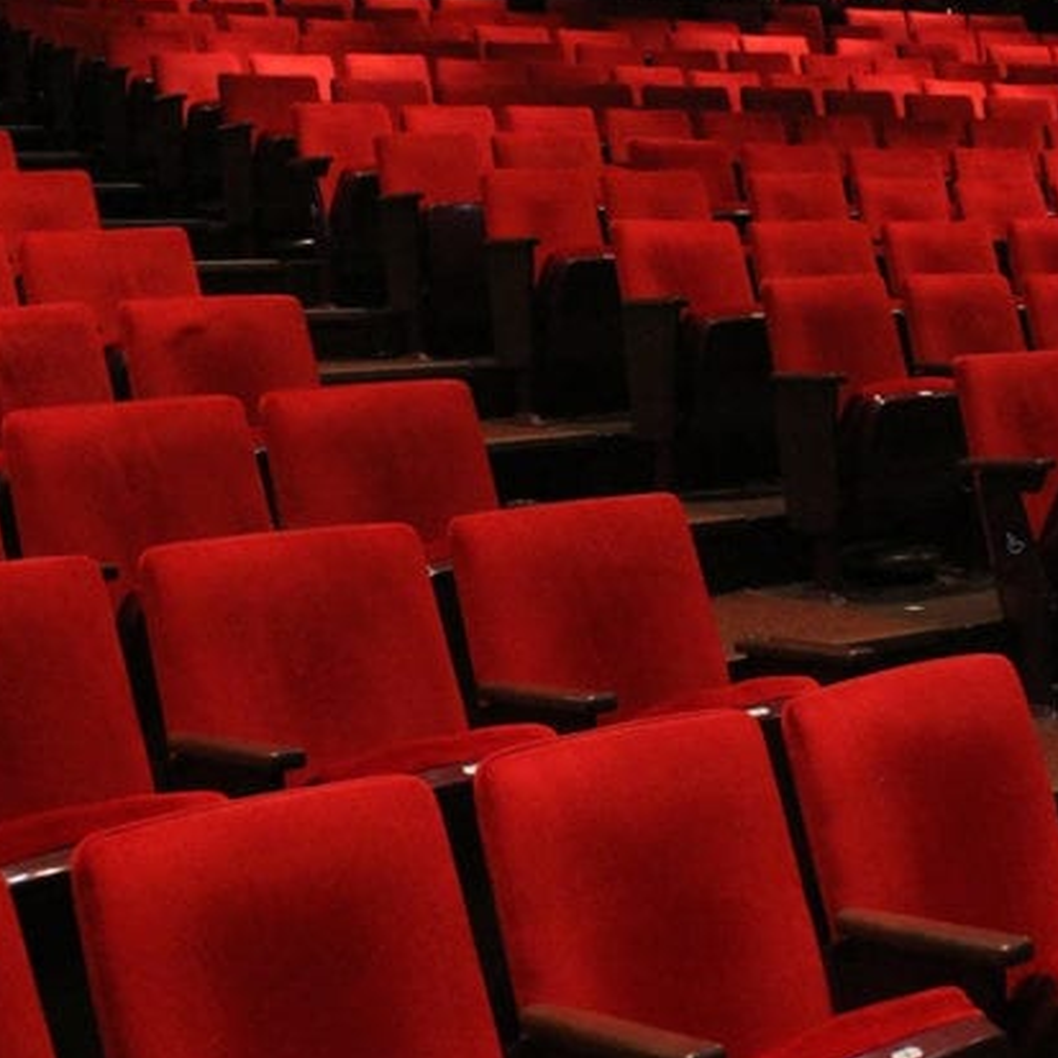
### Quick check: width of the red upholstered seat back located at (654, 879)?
Best guess: 46 centimetres.

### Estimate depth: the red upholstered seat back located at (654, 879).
The depth is 414 centimetres.

